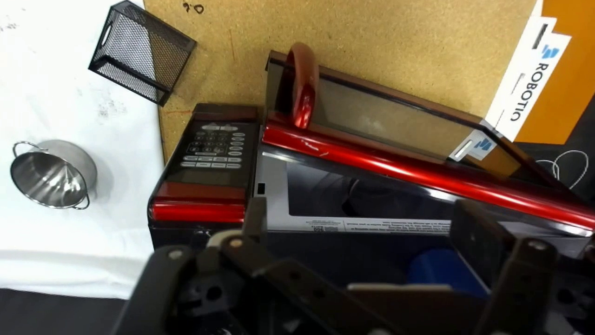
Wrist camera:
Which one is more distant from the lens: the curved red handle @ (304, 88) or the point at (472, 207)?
curved red handle @ (304, 88)
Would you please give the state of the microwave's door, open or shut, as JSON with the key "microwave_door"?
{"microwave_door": "open"}
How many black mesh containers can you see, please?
There is one black mesh container.
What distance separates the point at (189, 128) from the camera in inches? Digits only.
18.9
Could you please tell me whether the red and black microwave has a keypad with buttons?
Yes, the microwave has a keypad with buttons.
